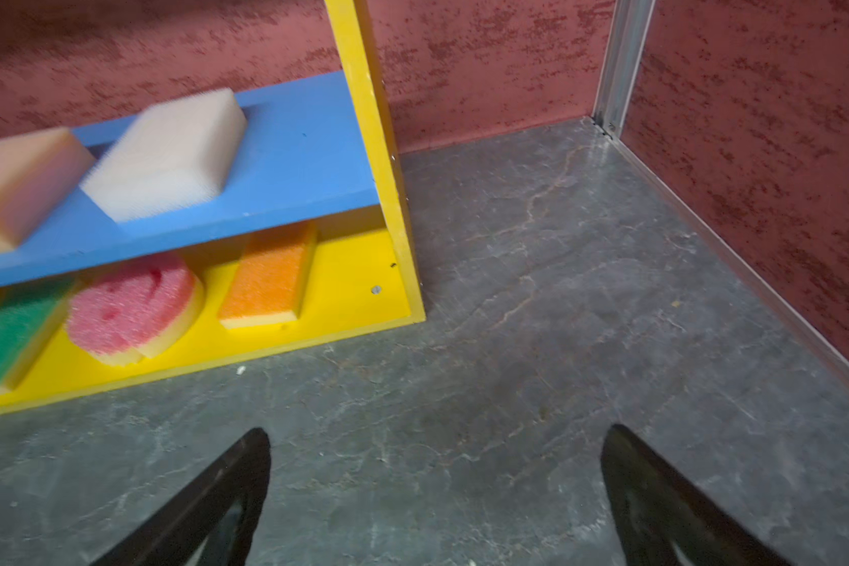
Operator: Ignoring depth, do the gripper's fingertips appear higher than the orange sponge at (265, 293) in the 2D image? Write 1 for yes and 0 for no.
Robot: 0
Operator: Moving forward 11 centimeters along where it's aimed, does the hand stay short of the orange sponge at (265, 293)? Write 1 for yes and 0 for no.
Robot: 1
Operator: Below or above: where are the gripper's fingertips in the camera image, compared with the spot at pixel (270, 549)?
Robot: above
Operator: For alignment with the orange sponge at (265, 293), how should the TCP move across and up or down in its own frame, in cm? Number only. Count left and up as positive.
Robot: 14.8, -8.6
